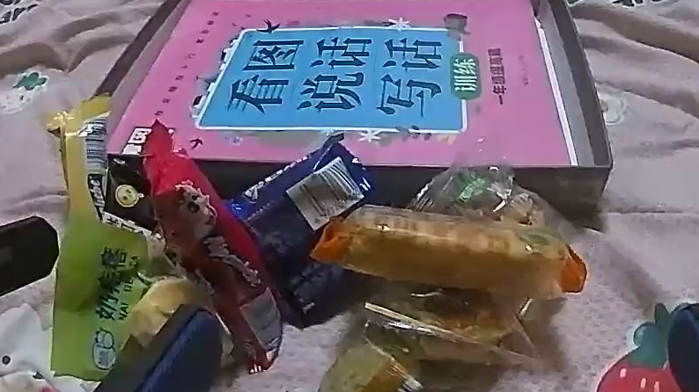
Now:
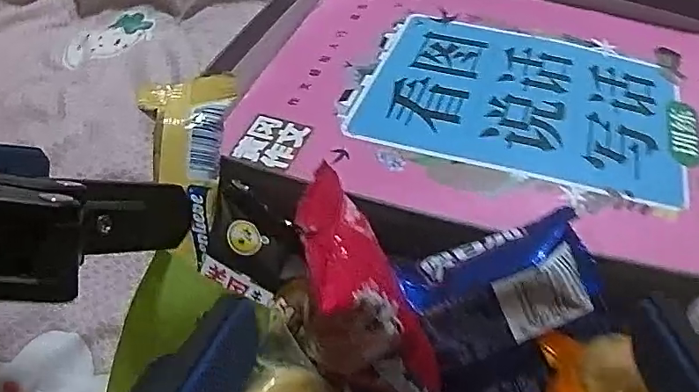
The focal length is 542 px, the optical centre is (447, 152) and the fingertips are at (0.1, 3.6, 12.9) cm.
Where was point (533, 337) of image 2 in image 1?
[323, 225]
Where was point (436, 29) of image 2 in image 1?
[263, 37]
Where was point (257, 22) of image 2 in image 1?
[123, 58]
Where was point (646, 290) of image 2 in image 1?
[416, 185]
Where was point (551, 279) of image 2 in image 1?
[326, 181]
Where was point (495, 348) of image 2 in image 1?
[299, 237]
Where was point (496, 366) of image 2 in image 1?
[304, 251]
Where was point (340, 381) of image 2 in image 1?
[191, 266]
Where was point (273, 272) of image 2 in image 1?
[149, 217]
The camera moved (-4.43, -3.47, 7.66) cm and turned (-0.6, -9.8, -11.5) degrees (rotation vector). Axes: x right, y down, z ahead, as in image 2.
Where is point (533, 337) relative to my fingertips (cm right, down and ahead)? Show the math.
Same point in image 1: (323, 225)
Lens distortion: small
Without the rotation = (323, 225) rotated by (0.6, 9.8, 11.5) degrees = (406, 201)
Shift in y = 201 - 337 = -136 px
Pixels from centre = 201 - 152 = 49 px
Depth = (focal length × move down - pixels from centre × move ahead) / shift = (542 × (-3.47) - 49 × 7.66) / (-136) = (-1880.74 - 375.34) / (-136) = -2256.08 / (-136) = 16.6 cm
Right of the camera ≈ 2.8 cm
Down from the camera ≈ 6.0 cm
Offset = (right, down, depth) - fingertips = (2.8, 6.0, 16.6) - (0.1, 3.6, 12.9) = (2.7, 2.4, 3.7) cm
Would the fingertips close on that exact spot? no
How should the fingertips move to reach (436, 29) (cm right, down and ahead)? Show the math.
Same point in image 1: (263, 37)
Lens distortion: too large to triangulate
Depth by eye ≈ 32.2 cm
Right of the camera ≈ -0.7 cm
Down from the camera ≈ -7.5 cm
Offset = (right, down, depth) - fingertips = (-0.7, -7.5, 32.2) - (0.1, 3.6, 12.9) = (-0.8, -11.1, 19.3) cm
Would the fingertips close on that exact spot? no
